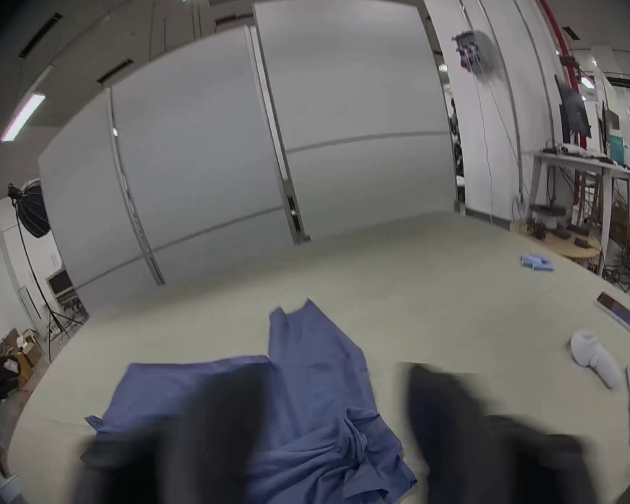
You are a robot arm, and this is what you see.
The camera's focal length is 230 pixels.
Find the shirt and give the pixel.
(316, 400)
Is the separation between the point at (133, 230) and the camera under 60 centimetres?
no
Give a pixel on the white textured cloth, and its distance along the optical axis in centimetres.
white textured cloth not found
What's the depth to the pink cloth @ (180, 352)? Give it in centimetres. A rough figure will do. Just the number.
no pink cloth in this image
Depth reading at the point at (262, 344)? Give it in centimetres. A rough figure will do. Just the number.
45
